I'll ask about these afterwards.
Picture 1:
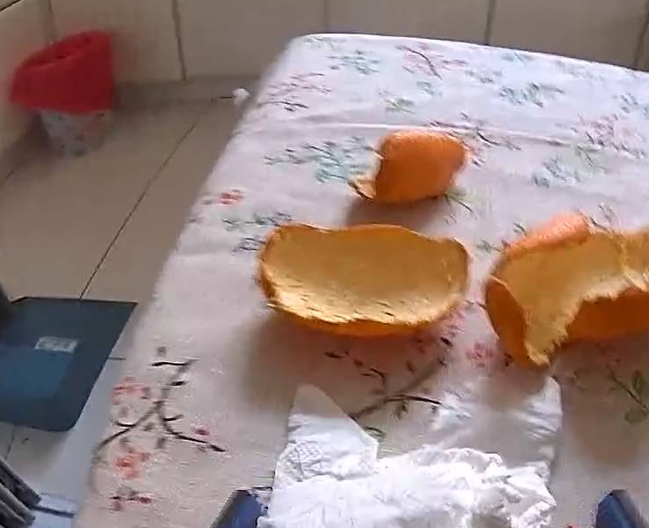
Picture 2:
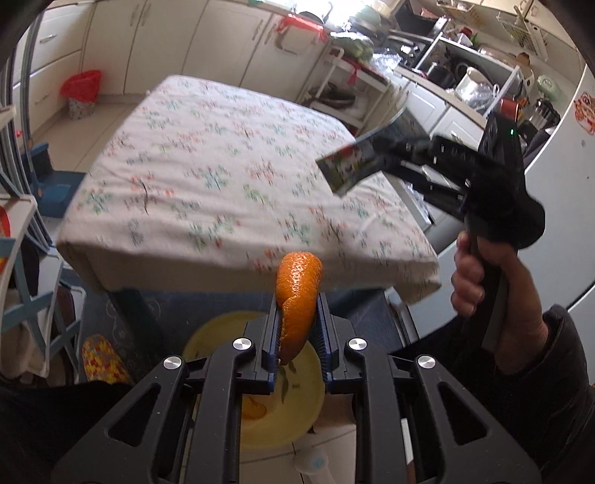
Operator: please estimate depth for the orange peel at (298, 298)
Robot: 0.105 meters
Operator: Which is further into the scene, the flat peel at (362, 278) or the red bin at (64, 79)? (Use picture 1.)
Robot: the red bin
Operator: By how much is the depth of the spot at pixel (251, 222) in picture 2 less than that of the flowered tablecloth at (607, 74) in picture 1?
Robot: 0.162 meters
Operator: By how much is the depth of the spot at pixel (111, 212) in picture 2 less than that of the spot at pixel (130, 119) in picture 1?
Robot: 1.205 meters
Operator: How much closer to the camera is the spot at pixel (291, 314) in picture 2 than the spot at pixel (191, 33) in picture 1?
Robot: 1.143 meters
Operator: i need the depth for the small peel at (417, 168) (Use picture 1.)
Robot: 0.226 meters
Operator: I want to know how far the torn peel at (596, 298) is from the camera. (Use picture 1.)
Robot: 0.151 meters
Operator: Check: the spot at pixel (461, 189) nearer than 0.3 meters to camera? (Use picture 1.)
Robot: yes
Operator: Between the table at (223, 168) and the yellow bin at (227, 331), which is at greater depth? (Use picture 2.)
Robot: the yellow bin
